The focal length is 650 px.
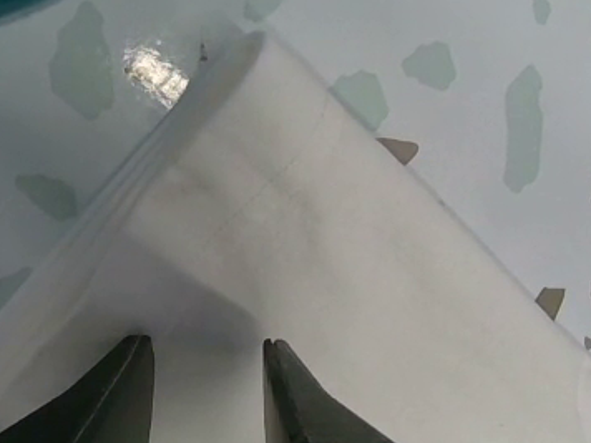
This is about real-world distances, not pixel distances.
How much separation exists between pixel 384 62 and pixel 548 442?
0.13 meters

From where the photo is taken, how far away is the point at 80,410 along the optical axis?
0.09 m

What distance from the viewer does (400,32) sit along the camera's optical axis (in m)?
0.15

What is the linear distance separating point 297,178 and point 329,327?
0.04m

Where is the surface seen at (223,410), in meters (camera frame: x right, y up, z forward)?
(-0.018, -0.047, 0.160)

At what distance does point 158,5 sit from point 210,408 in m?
0.10

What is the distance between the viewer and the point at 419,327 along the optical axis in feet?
0.58

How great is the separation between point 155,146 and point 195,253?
0.085 feet

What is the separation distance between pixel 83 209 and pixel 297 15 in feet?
0.21

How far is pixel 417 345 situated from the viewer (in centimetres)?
17.7

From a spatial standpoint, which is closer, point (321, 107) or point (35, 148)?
point (35, 148)

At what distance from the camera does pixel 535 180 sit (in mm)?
179

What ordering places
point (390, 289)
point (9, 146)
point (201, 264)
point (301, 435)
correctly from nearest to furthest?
1. point (301, 435)
2. point (9, 146)
3. point (201, 264)
4. point (390, 289)

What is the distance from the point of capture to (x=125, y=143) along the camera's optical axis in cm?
13.7

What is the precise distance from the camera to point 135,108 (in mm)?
136

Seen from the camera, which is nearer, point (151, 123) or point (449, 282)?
point (151, 123)

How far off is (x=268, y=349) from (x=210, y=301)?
0.079 feet

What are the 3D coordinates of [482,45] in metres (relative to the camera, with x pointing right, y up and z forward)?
(0.045, 0.043, 0.163)

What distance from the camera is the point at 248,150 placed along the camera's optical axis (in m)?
0.15

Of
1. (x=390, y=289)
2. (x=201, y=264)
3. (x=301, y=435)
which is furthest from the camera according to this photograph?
(x=390, y=289)

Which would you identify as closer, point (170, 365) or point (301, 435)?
point (301, 435)

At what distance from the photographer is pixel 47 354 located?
0.14m

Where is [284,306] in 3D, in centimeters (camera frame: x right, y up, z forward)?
(-0.3, -2.1, 15.9)
